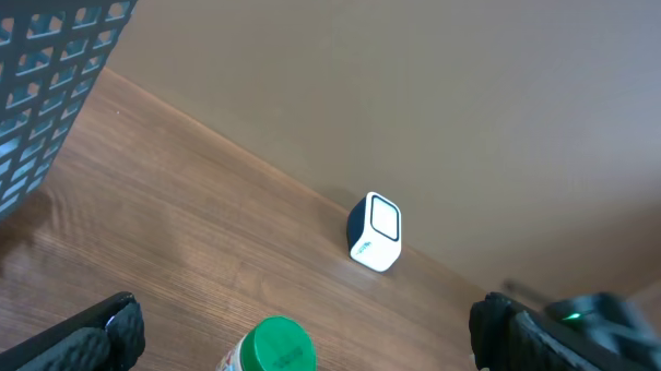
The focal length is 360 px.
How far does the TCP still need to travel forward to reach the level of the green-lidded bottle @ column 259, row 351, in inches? 2.9
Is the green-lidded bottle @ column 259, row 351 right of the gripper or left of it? left
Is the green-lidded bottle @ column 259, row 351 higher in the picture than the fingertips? no
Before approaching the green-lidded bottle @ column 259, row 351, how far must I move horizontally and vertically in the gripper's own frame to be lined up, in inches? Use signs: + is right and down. (-1.2, 4.3)
